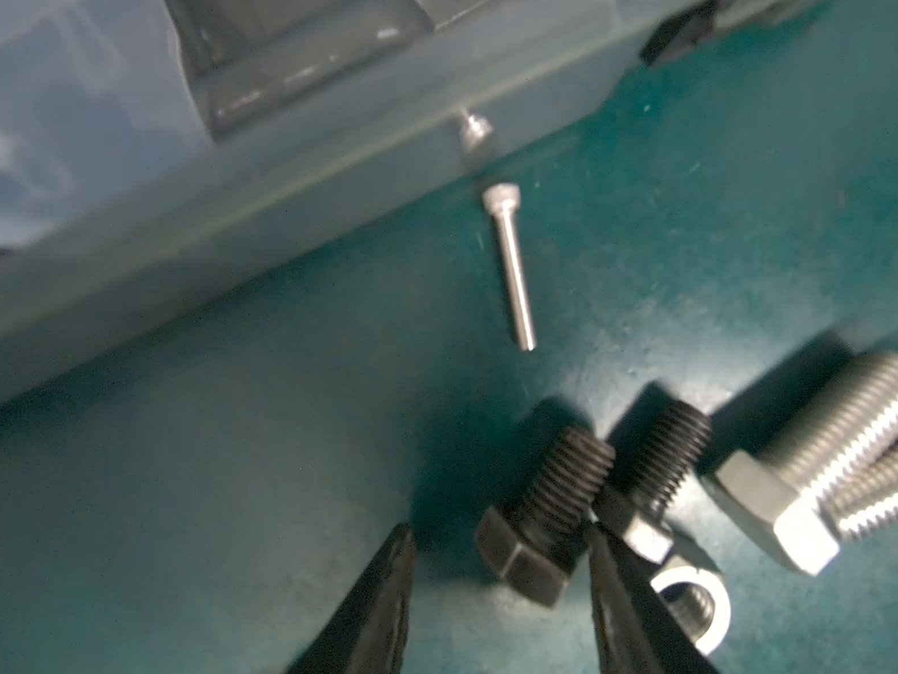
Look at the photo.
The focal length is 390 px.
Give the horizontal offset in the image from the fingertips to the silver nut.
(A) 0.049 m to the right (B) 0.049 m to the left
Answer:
A
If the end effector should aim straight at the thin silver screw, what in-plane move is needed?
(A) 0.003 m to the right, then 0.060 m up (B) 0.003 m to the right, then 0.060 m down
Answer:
A
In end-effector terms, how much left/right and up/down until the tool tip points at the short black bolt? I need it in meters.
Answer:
0.008 m to the right, then 0.015 m up
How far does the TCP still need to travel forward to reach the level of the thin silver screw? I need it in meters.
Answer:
0.025 m
